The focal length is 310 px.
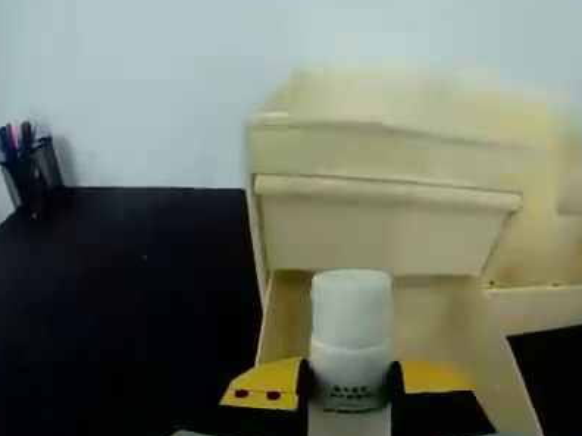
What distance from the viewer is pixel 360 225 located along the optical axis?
14.2 cm

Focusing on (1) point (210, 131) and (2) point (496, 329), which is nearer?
(2) point (496, 329)

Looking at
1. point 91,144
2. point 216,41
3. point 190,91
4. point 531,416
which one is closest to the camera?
point 531,416

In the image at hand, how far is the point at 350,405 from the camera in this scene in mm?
96

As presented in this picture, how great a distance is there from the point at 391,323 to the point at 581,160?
0.329m

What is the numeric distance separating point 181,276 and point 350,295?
19.3cm

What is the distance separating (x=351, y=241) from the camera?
14.8cm

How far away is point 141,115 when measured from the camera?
0.335 m

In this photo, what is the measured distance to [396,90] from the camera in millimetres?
286

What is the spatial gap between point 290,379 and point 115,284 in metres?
0.217

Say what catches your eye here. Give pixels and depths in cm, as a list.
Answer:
- white cosmetic bottle (350,317): 9.7 cm
- black table (100,310): 21.4 cm
- side tray (570,292): 14.8 cm
- open wooden drawer (490,345): 12.9 cm

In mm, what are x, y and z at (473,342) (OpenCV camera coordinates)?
(97, 69, 137)

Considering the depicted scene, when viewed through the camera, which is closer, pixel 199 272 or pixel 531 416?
pixel 531 416

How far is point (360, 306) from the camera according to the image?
0.097m

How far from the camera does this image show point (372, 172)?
0.126 metres

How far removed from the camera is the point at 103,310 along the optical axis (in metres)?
0.215

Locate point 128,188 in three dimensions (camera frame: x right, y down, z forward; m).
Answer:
(-0.229, -0.041, 0.392)

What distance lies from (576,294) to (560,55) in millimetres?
280
